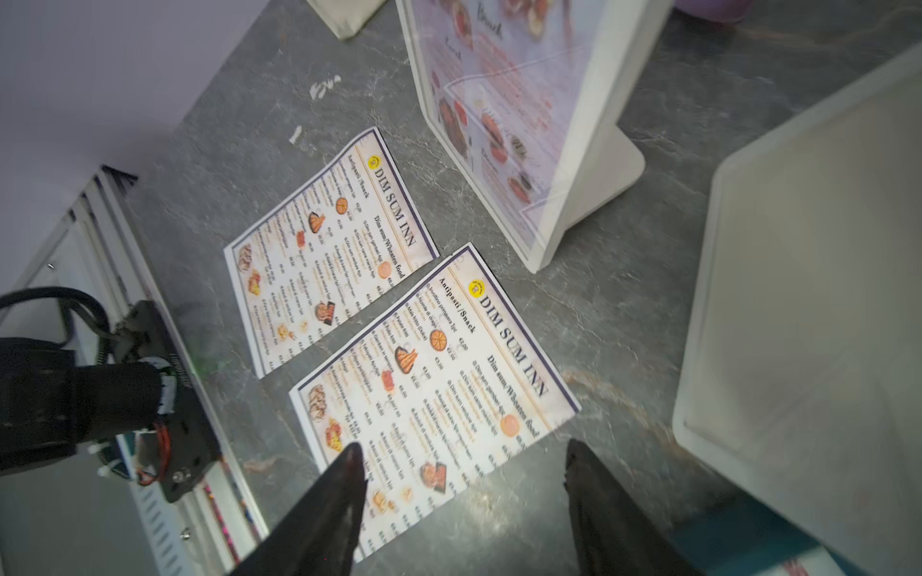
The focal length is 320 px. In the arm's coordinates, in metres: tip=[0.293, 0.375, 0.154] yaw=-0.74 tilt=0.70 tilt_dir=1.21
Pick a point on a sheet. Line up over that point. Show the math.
Sheet: at (443, 387)
Where the gripper would land: (524, 393)
Gap right in the picture ≈ -0.062 m
Gap up in the picture ≈ 0.000 m
Picture right, in the arm's axes = (cos(yaw), sin(yaw)) = (cos(-0.74), sin(-0.74)) = (0.738, -0.674)
Picture up, in the arm's axes = (-sin(yaw), cos(yaw)) = (0.674, 0.738)
Move = gap right × picture right + gap up × picture up = -0.062 × (0.738, -0.674) + 0.000 × (0.674, 0.738) = (-0.046, 0.042) m
Target = tip + move = (0.293, 0.375) + (-0.046, 0.042) = (0.247, 0.417) m
Length of the move = √((-0.046)² + 0.042²) = 0.062 m
Lined up before the move (within 0.02 m)? 0.062 ≥ 0.02, so no
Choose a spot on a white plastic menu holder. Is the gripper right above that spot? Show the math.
White plastic menu holder: at (526, 70)
Where the gripper would land: (524, 393)
Gap right in the picture ≈ 0.019 m
Gap up in the picture ≈ 0.130 m
Picture right, in the arm's axes = (cos(yaw), sin(yaw)) = (cos(-0.74), sin(-0.74)) = (0.738, -0.674)
Picture up, in the arm's axes = (-sin(yaw), cos(yaw)) = (0.674, 0.738)
Move = gap right × picture right + gap up × picture up = 0.019 × (0.738, -0.674) + 0.130 × (0.674, 0.738) = (0.102, 0.083) m
Target = tip + move = (0.293, 0.375) + (0.102, 0.083) = (0.395, 0.458) m
Length of the move = √(0.102² + 0.083²) = 0.132 m
Lined up (within 0.02 m)? 0.132 ≥ 0.02, so no
